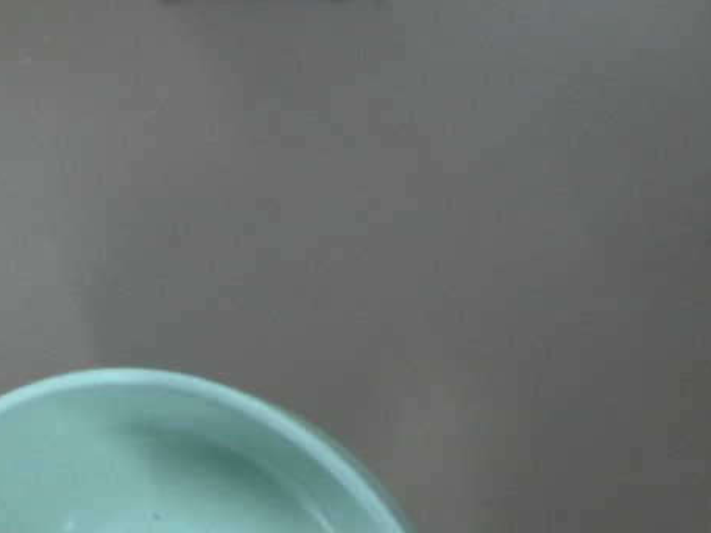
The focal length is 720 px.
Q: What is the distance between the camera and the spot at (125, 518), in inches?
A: 8.4 inches.
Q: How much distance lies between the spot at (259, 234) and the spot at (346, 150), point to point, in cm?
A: 4.8 centimeters.
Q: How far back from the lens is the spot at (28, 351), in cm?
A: 32.2 centimeters.
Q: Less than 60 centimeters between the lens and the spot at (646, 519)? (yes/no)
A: Yes.
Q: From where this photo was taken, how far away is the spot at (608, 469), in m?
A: 0.240 meters.
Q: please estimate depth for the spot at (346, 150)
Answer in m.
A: 0.275 meters.
